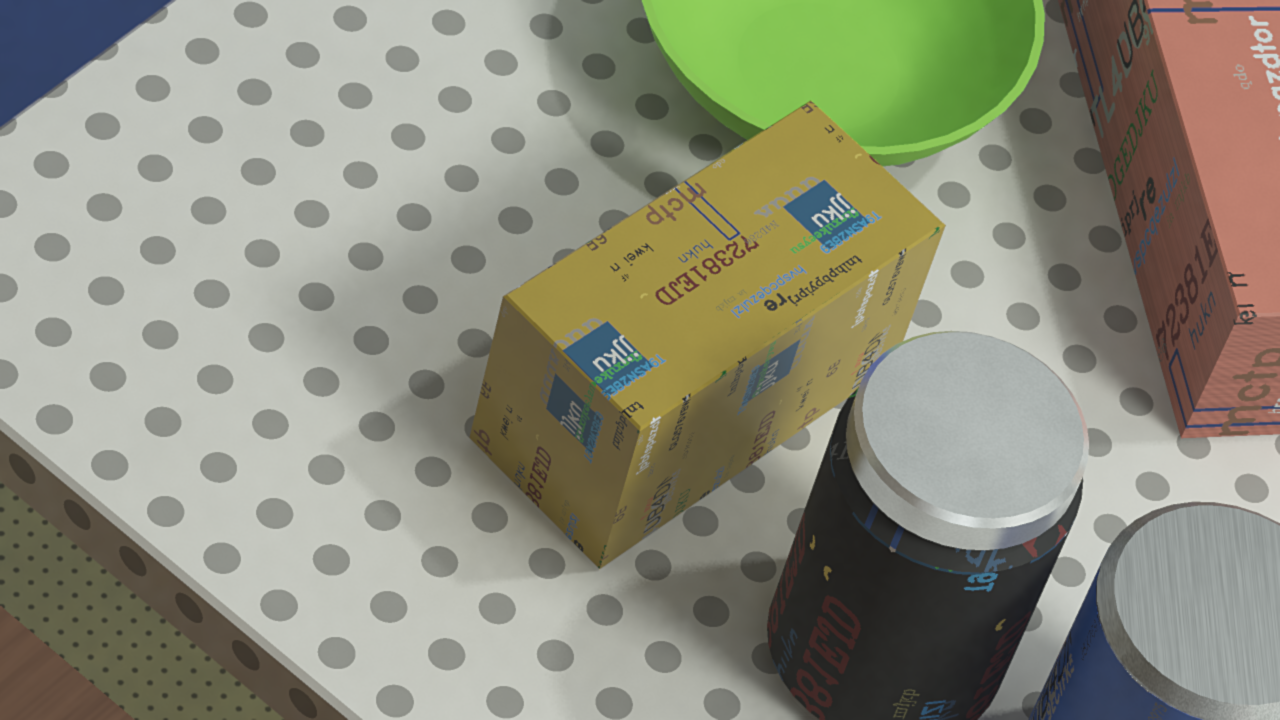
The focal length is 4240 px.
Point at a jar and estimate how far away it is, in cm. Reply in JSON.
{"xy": [929, 532], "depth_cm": 117.8}
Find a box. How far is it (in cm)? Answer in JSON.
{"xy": [701, 331], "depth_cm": 125.2}
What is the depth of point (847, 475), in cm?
119.5
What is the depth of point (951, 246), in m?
1.386
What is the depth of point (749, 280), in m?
1.267
